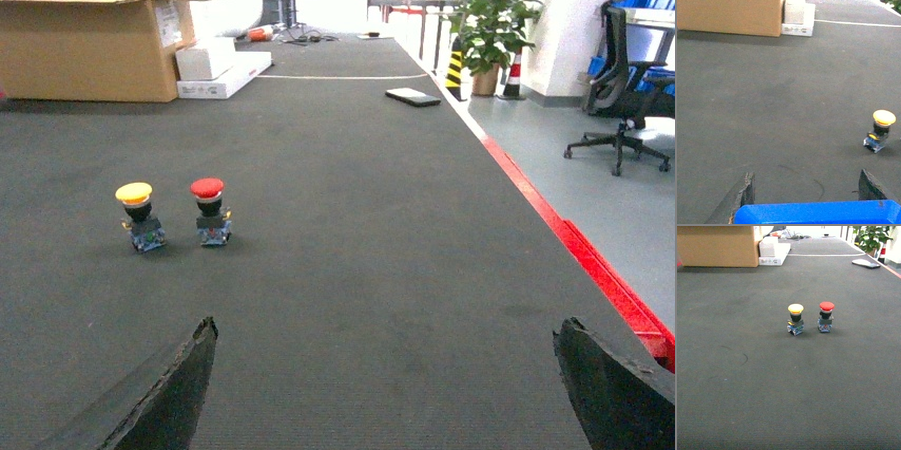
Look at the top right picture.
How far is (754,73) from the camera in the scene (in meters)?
0.766

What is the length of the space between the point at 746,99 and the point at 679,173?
272 mm

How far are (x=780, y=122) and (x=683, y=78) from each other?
352mm

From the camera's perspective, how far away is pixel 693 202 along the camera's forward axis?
0.360 m

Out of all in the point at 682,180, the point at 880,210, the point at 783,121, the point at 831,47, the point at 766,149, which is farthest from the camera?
the point at 831,47

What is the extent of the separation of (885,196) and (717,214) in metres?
0.052

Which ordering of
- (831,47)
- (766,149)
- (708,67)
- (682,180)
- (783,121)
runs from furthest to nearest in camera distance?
1. (831,47)
2. (708,67)
3. (783,121)
4. (766,149)
5. (682,180)

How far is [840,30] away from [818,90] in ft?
2.193

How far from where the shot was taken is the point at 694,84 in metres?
0.680

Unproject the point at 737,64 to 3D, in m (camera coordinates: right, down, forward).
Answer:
(-0.173, -0.160, 0.819)

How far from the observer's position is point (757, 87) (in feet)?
2.258

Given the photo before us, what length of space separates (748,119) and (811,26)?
714mm

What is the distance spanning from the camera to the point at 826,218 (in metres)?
0.060

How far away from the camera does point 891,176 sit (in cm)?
42.4

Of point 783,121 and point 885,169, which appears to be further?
point 783,121

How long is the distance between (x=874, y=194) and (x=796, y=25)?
110.3 cm

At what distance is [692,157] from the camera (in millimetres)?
442

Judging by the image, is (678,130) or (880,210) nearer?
(880,210)

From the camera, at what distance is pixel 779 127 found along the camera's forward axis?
533mm

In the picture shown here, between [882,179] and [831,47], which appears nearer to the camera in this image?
[882,179]

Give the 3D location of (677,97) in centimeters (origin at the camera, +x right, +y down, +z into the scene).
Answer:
(-28.8, -3.7, 62.2)

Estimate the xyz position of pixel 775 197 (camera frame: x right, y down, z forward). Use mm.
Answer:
(-21, 136, 374)

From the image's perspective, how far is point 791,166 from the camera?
434 millimetres
